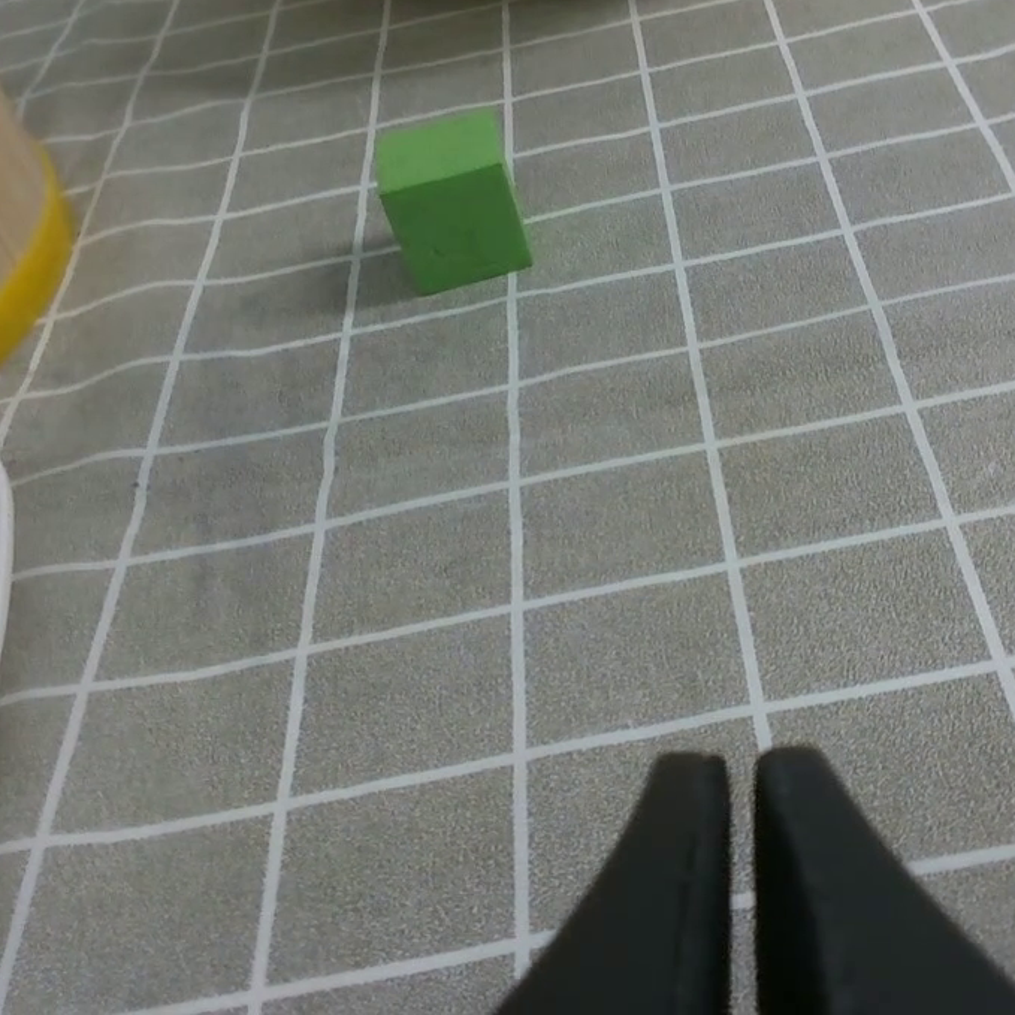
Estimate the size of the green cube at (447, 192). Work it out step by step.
True span ~ 4.4 cm
Edges: (430, 123), (470, 283)
Span in the image = sqrt((470 - 430)**2 + (283 - 123)**2) = 165 px
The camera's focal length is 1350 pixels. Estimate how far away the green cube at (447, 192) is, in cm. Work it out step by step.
Distance from the camera = focal length * true span / span in the image = 1350 * 4.4 / 165 = 36.0 cm
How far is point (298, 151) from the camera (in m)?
0.451
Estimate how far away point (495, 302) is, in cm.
37.0
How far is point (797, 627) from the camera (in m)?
0.271
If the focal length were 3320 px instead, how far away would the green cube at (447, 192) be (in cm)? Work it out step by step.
Distance from the camera = focal length * true span / span in the image = 3320 * 4.4 / 165 = 88.5 cm
